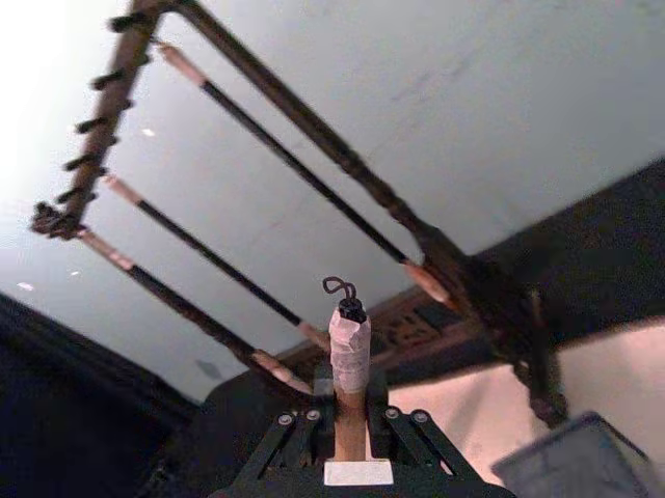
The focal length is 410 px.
whats closer to the camera the spot at pixel <167, 64> or the spot at pixel <542, 280>
A) the spot at pixel <542, 280>
B) the spot at pixel <167, 64>
A

whats closer to the camera the pale cap near <350, 348> or the spot at pixel <615, 411>
A) the spot at pixel <615, 411>
B) the pale cap near <350, 348>
B

whats closer to the camera the spot at pixel <467, 289> or the spot at pixel <314, 108>
A) the spot at pixel <467, 289>
B) the spot at pixel <314, 108>
A

Quick check: how far is the spot at pixel <643, 115> from the pale cap near <350, 348>?
A) 154.0 cm
B) 33.6 cm
C) 15.7 cm
D) 72.0 cm
B

What's the camera's distance to the spot at pixel <498, 266>?
A) 30.2 cm
B) 60.4 cm
A

